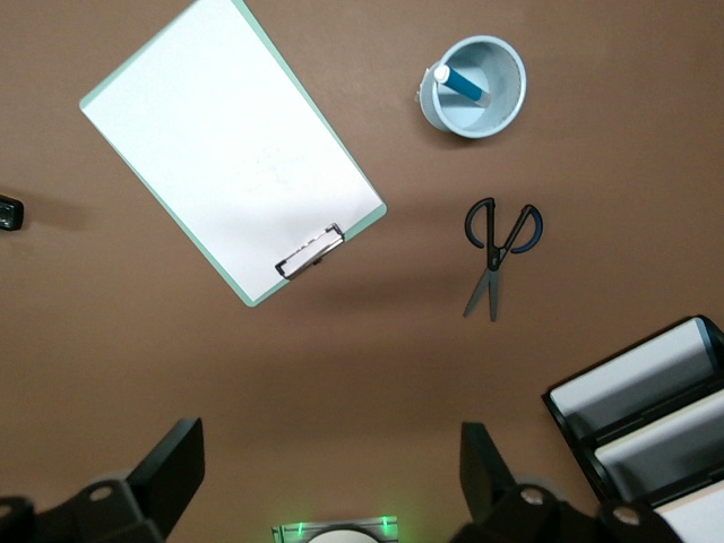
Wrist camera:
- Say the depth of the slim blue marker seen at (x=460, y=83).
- 42.2 cm.
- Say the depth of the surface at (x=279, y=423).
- 62.7 cm.
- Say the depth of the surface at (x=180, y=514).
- 12.9 cm.
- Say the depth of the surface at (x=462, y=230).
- 55.0 cm.
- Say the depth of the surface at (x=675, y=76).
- 50.0 cm.
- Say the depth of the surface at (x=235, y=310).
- 57.5 cm.
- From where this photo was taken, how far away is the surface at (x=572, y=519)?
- 10.2 cm.
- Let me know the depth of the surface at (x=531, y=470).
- 66.0 cm.
